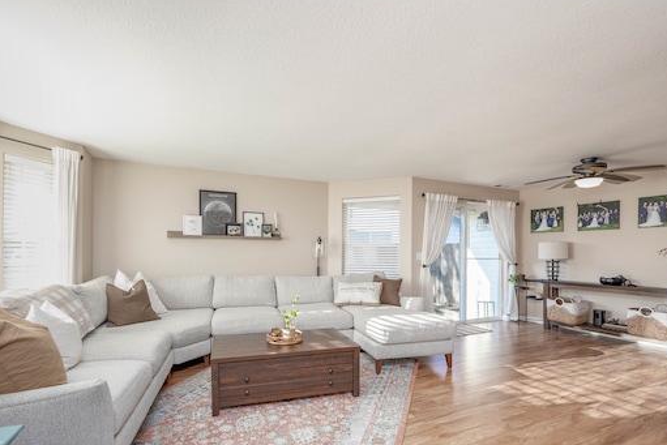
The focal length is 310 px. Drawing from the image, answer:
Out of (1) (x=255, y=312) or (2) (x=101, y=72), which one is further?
(1) (x=255, y=312)

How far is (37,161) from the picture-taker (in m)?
2.91

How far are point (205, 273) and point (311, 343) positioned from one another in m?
2.33

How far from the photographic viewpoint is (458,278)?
5.49 meters

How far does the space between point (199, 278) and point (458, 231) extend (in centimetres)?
428

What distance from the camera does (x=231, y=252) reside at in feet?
14.4

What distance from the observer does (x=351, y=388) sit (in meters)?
2.51

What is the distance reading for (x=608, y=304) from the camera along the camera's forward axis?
492cm

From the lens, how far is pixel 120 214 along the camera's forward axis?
3828mm

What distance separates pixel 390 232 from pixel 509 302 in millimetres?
2684

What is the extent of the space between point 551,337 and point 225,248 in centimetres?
490

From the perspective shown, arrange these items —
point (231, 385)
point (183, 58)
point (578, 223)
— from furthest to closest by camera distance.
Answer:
point (578, 223) → point (231, 385) → point (183, 58)

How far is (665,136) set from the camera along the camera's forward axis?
132 inches

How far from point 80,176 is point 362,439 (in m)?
3.75

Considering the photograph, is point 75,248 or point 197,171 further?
point 197,171

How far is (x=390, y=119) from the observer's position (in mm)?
2792

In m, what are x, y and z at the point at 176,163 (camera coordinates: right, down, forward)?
(-2.08, -0.76, 4.00)

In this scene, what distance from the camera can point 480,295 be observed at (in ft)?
18.6

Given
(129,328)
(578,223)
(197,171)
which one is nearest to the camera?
(129,328)

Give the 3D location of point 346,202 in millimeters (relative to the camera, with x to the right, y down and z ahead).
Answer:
(179, -288, 5035)

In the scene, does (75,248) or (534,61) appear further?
(75,248)

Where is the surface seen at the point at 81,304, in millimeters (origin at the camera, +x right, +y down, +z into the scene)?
(-2193, 718, 2487)

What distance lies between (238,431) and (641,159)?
534 cm
